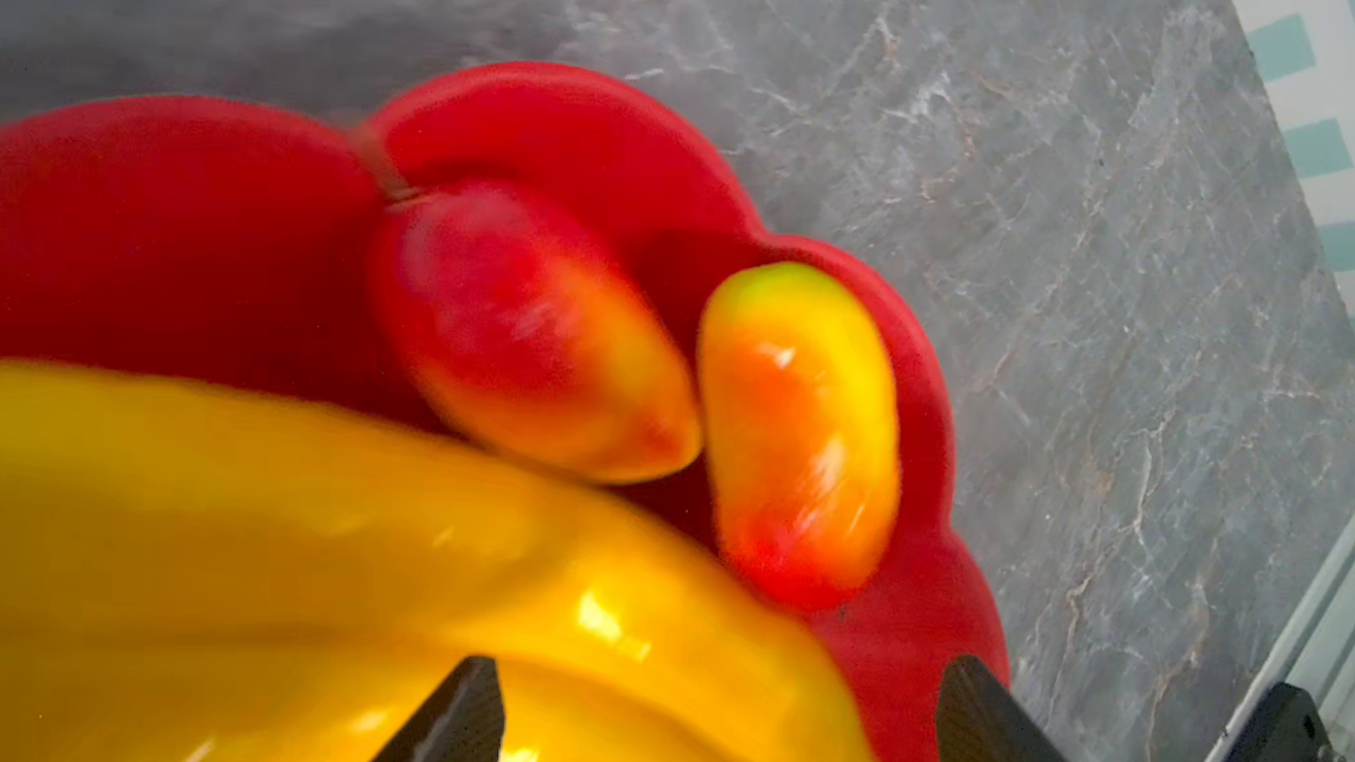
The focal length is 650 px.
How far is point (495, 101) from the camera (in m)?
0.132
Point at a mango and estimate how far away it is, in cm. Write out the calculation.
Position in the image: (796, 380)
Endpoints: (785, 263), (819, 609)
Size in pixels = sqrt((819 - 785)^2 + (609 - 263)^2) = 348 px
Actual size: about 7.7 cm
Distance from the camera = focal length * actual size / size in pixels = 650 * 7.7 / 348 = 14.4 cm
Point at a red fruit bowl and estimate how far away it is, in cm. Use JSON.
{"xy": [130, 234], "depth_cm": 11.2}
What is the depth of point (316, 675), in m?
0.109
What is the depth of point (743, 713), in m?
0.144
